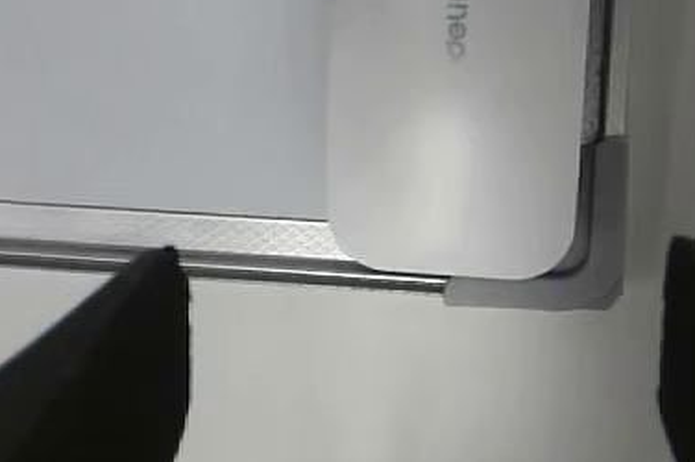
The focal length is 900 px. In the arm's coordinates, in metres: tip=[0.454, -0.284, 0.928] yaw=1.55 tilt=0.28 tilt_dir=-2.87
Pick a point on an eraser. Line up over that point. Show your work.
Eraser: pixel (463, 0)
Going straight down, the gripper lands at: (447, 153)
Error right in the picture ≈ 0.004 m
Error up in the picture ≈ 0.037 m
Picture right, in the arm's axes = (cos(yaw), sin(yaw)) = (cos(1.55), sin(1.55)) = (0.021, 1.000)
Picture up, in the arm's axes = (-sin(yaw), cos(yaw)) = (-1.000, 0.021)
Move = error right × picture right + error up × picture up = 0.004 × (0.021, 1.000) + 0.037 × (-1.000, 0.021) = (-0.037, 0.005) m
New position = tip + move = (0.454, -0.284) + (-0.037, 0.005) = (0.417, -0.279) m
Length of the move = √((-0.037)² + 0.005²) = 0.037 m
Already lined up (within 0.02 m)? 0.037 ≥ 0.02, so no
